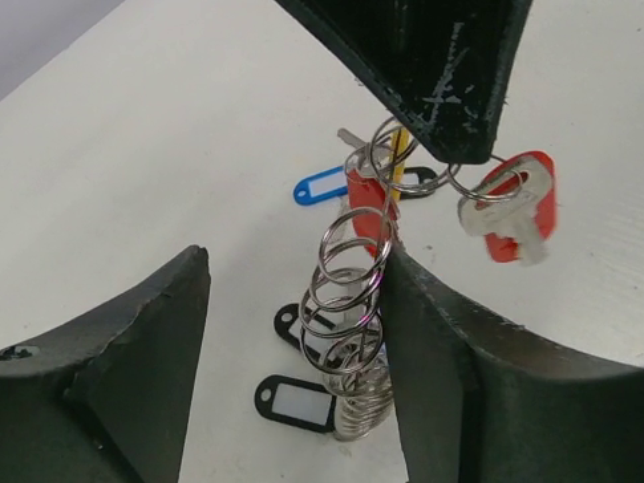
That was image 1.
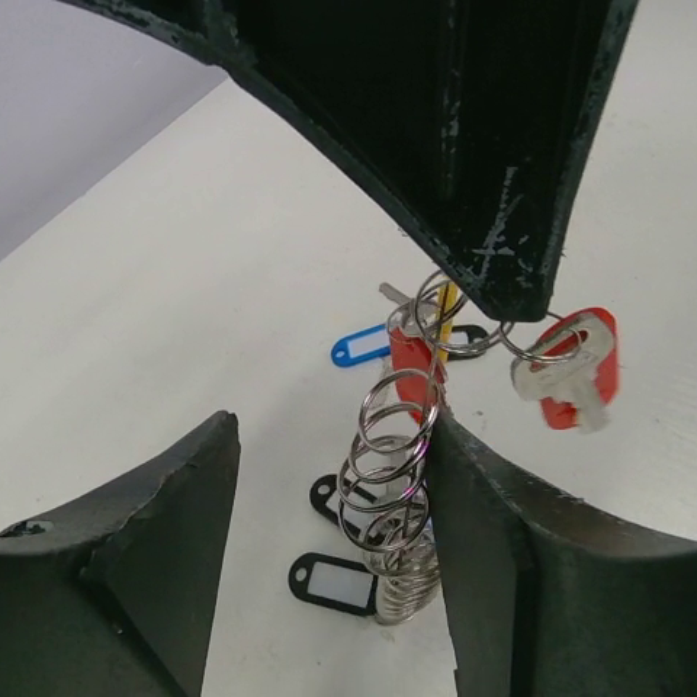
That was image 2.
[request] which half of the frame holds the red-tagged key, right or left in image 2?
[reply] right
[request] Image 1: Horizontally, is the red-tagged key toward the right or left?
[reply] right
